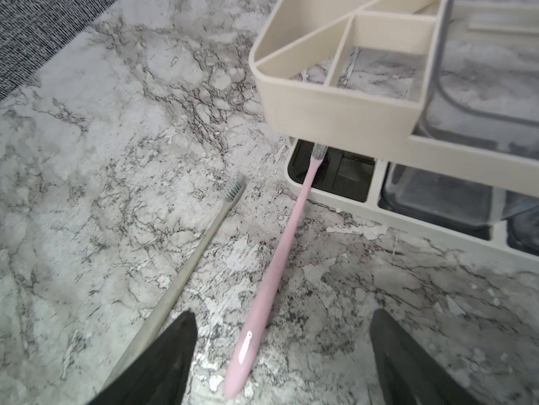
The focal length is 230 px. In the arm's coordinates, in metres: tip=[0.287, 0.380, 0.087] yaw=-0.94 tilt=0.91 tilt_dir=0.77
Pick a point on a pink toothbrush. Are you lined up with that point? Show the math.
Pink toothbrush: at (246, 349)
Where the gripper would land if it went straight down: (302, 320)
Offset right in the image ≈ -0.039 m
Offset up in the image ≈ -0.017 m
Image right, in the arm's axes = (cos(yaw), sin(yaw)) = (cos(-0.94), sin(-0.94)) = (0.590, -0.808)
Image up, in the arm's axes = (-sin(yaw), cos(yaw)) = (0.808, 0.590)
Move = offset right * image right + offset up * image up = -0.039 * (0.590, -0.808) + (-0.017) * (0.808, 0.590) = (-0.037, 0.021) m
New position = tip + move = (0.287, 0.380) + (-0.037, 0.021) = (0.250, 0.401) m
Distance to move = sqrt((-0.037)^2 + 0.021^2) = 0.043 m
Lined up (within 0.02 m)? 0.043 >= 0.02, so no
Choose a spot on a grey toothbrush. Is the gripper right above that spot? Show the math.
Grey toothbrush: at (152, 325)
Where the gripper would land if it went straight down: (302, 320)
Offset right in the image ≈ -0.115 m
Offset up in the image ≈ -0.004 m
Image right, in the arm's axes = (cos(yaw), sin(yaw)) = (cos(-0.94), sin(-0.94)) = (0.590, -0.808)
Image up, in the arm's axes = (-sin(yaw), cos(yaw)) = (0.808, 0.590)
Move = offset right * image right + offset up * image up = -0.115 * (0.590, -0.808) + (-0.004) * (0.808, 0.590) = (-0.071, 0.091) m
New position = tip + move = (0.287, 0.380) + (-0.071, 0.091) = (0.216, 0.471) m
Distance to move = sqrt((-0.071)^2 + 0.091^2) = 0.115 m
Lined up (within 0.02 m)? 0.115 >= 0.02, so no
